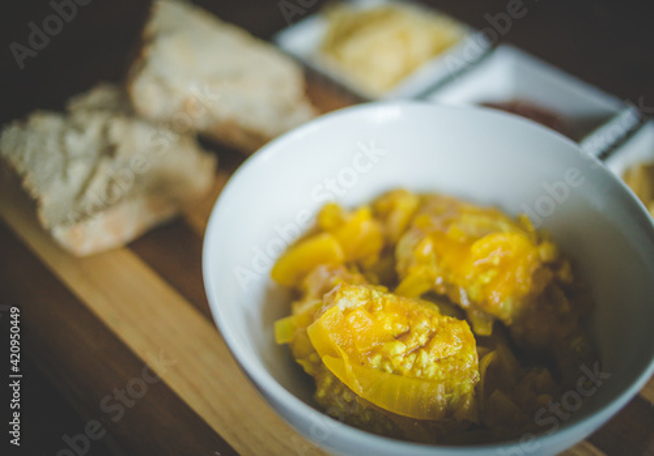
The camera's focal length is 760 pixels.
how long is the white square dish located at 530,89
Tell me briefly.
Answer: About 3.3 in.
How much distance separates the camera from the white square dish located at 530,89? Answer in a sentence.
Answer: That's 13.2 in.
